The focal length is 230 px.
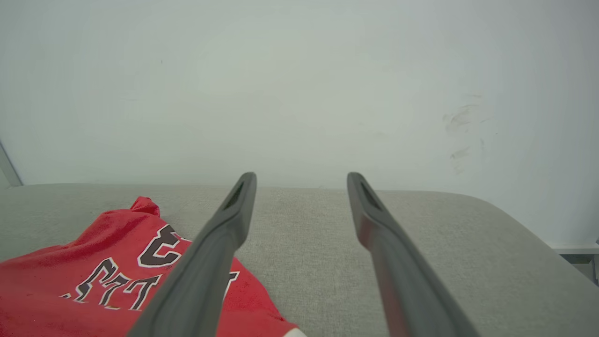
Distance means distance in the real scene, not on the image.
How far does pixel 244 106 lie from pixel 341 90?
24.6 cm

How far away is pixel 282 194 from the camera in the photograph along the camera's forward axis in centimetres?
43.6

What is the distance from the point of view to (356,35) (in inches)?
19.78

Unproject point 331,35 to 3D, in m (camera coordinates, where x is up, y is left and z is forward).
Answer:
(0.293, -0.073, 0.507)

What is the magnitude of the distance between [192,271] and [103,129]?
79.9cm

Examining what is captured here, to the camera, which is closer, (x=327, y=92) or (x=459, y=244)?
(x=459, y=244)

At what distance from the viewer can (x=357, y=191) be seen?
9.2cm

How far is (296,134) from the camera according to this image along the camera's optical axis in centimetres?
59.8

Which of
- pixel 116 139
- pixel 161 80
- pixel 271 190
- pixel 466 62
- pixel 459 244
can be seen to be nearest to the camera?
pixel 459 244

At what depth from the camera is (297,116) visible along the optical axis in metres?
0.581

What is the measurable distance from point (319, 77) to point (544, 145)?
23.74 inches

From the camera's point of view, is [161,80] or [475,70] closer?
[475,70]

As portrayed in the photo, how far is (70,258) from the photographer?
0.808 feet

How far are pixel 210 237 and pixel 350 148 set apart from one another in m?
0.555

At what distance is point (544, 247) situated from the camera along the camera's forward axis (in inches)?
12.03

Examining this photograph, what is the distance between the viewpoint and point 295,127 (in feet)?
1.942

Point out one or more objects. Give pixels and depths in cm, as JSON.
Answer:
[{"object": "pale wall", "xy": [299, 94], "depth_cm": 55.9}, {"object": "garment", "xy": [94, 271], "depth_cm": 23.7}]

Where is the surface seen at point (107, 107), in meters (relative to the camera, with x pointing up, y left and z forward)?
(0.162, 0.532, 0.616)
